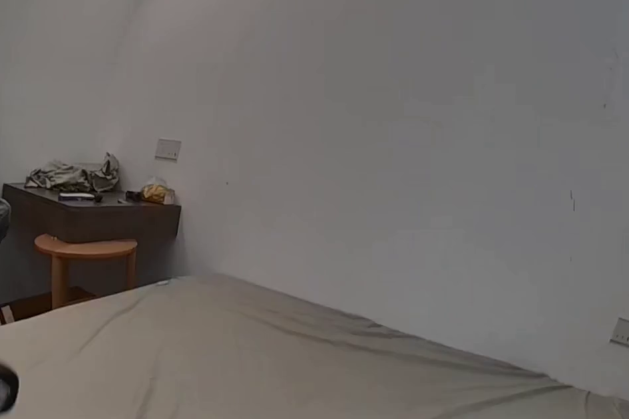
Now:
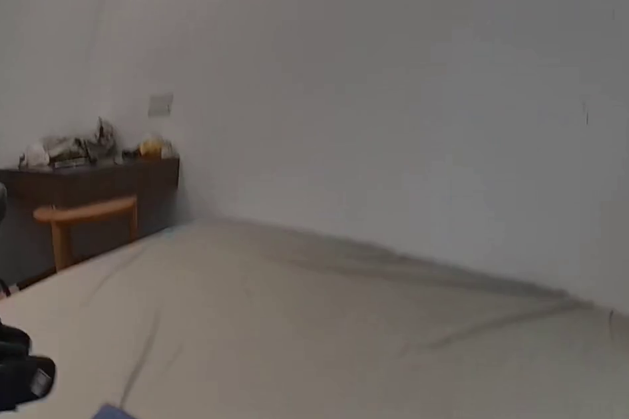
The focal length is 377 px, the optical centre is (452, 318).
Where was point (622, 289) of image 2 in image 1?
[599, 370]
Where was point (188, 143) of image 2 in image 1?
[191, 193]
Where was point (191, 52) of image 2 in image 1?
[203, 103]
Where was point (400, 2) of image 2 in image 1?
[406, 83]
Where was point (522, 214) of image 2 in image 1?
[507, 297]
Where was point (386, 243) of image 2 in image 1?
[375, 316]
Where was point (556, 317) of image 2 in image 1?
[535, 398]
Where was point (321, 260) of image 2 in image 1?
[313, 329]
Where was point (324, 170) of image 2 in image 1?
[321, 240]
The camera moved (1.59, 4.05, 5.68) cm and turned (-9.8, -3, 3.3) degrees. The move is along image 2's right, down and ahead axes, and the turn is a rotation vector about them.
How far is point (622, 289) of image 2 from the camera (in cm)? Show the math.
Same point in image 1: (599, 370)
Lens distortion: too large to triangulate
Estimated depth ≈ 130.4 cm
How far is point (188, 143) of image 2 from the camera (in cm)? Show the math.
Same point in image 1: (191, 193)
Lens distortion: too large to triangulate
Estimated depth ≈ 127.9 cm
